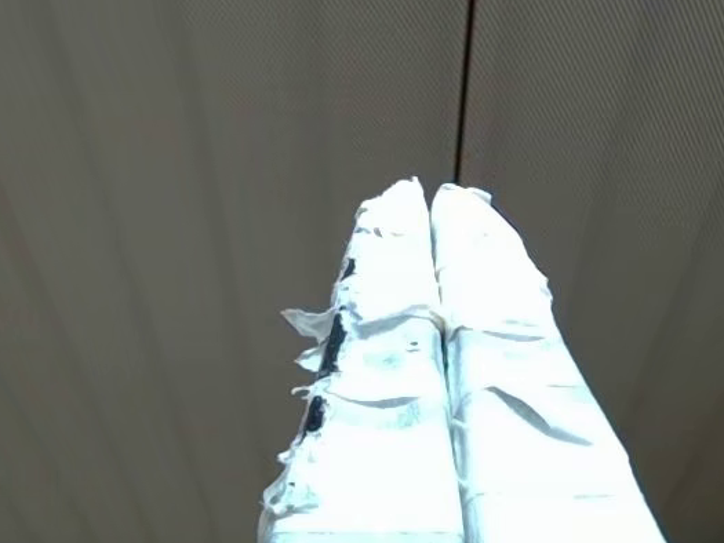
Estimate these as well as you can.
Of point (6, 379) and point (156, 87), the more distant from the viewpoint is point (6, 379).
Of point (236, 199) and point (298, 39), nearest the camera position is point (298, 39).
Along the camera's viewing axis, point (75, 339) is 452 mm out.
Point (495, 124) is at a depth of 330 mm.
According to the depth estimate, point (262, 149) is 346 mm from the camera.
